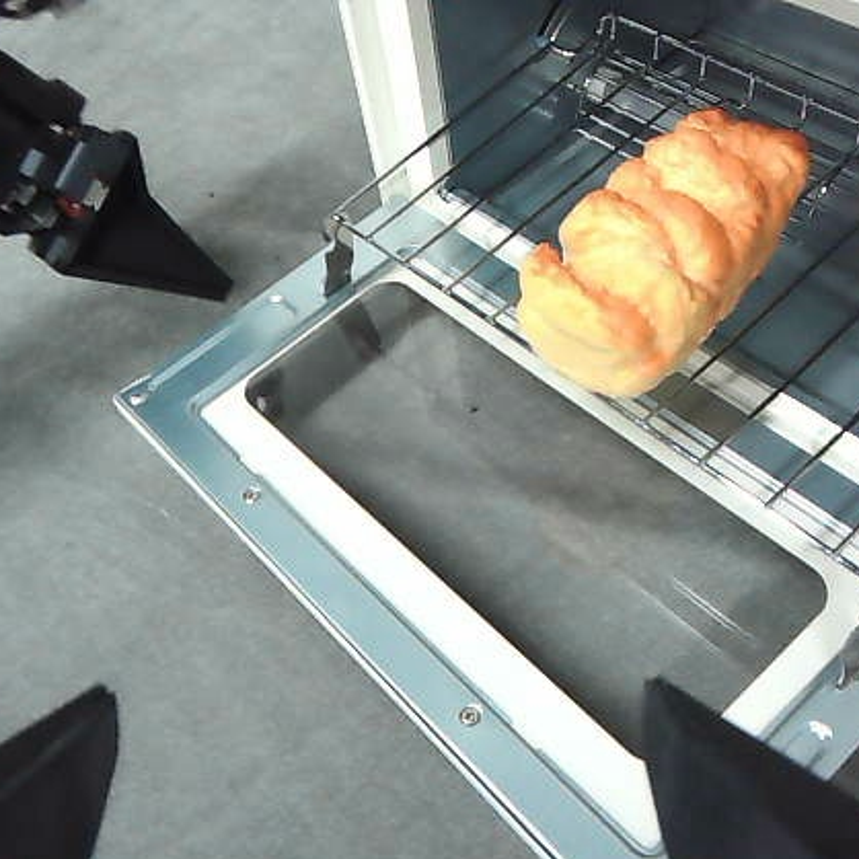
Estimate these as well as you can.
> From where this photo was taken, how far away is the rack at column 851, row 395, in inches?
14 in
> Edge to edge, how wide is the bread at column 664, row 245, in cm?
6 cm
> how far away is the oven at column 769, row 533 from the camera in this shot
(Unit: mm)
321 mm
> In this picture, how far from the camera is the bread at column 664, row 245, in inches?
11 in
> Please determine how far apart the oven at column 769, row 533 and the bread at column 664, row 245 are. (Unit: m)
0.11 m
